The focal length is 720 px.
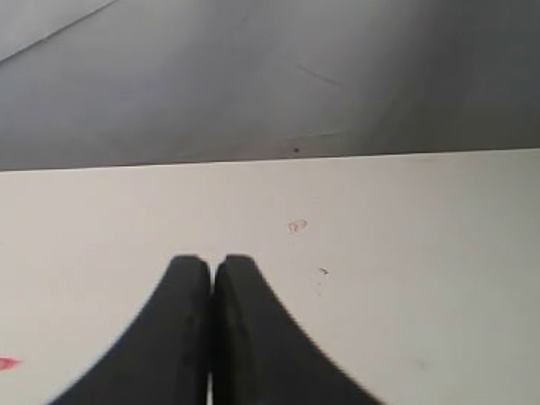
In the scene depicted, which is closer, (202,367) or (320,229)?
(202,367)

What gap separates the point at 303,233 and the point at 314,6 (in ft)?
1.355

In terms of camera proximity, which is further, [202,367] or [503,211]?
[503,211]

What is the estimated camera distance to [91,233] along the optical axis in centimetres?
58.9

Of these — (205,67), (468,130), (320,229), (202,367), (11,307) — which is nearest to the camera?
(202,367)

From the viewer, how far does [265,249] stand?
0.569 meters

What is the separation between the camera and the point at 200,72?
36.58 inches

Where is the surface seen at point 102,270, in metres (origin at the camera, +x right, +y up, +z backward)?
(-0.126, -0.051, -0.543)

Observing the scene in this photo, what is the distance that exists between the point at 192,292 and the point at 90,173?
1.996ft

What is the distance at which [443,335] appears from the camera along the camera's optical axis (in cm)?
48.7

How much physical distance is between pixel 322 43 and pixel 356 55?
0.047m

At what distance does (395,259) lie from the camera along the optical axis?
55.9 cm

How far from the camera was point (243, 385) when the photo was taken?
7.9 centimetres

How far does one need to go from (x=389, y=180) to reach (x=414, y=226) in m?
0.082

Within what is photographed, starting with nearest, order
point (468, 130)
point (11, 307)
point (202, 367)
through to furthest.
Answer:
1. point (202, 367)
2. point (11, 307)
3. point (468, 130)

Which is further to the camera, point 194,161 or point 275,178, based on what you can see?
point 194,161

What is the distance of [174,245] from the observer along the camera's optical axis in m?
0.574

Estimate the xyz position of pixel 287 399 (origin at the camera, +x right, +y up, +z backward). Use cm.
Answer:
(0.2, -2.0, -7.6)

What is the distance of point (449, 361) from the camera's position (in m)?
0.465

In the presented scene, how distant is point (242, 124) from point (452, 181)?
36.8 cm

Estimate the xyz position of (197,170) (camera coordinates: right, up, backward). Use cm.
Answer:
(-6.9, 3.1, -69.2)

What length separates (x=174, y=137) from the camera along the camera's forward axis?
0.970 m

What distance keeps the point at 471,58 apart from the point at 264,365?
0.931 meters
